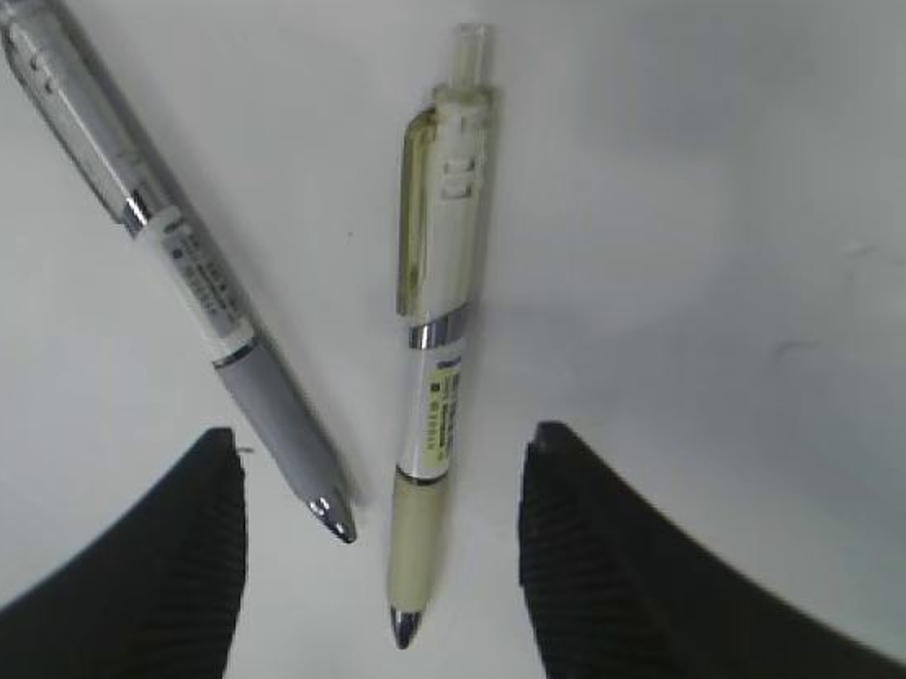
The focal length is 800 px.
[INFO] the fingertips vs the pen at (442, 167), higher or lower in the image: lower
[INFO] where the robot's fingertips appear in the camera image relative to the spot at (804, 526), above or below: above
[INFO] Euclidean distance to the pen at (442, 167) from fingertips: 0.055 meters
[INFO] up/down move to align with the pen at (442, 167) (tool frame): up 0.031 meters
